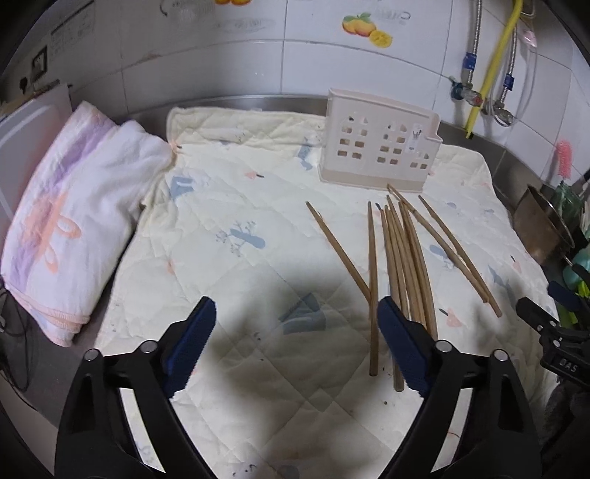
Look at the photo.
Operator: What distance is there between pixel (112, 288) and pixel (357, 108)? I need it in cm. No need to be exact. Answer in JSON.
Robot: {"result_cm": 38}
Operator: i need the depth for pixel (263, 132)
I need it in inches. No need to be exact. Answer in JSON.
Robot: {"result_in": 15}
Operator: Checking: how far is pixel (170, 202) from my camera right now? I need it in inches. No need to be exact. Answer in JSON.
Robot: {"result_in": 11}
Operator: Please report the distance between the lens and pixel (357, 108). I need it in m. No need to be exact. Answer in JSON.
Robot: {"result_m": 0.26}
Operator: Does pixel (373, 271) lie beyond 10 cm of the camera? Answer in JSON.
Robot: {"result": true}
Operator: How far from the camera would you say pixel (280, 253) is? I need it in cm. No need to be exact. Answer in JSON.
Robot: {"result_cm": 25}
